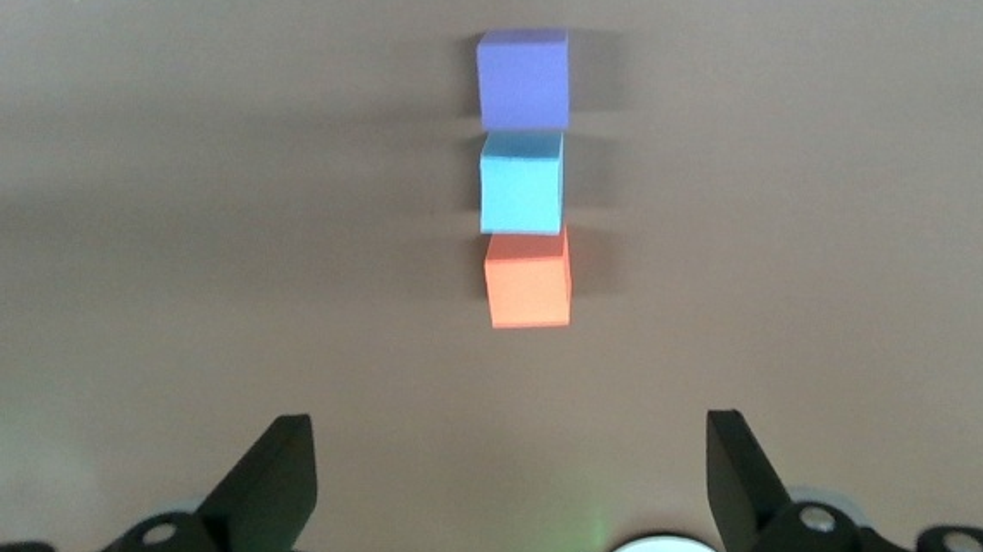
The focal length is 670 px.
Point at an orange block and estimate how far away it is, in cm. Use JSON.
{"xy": [525, 263], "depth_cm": 51.5}
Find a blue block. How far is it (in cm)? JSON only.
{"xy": [522, 164], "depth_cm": 47.7}
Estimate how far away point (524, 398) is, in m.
0.64
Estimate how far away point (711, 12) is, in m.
0.49
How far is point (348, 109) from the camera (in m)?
0.53
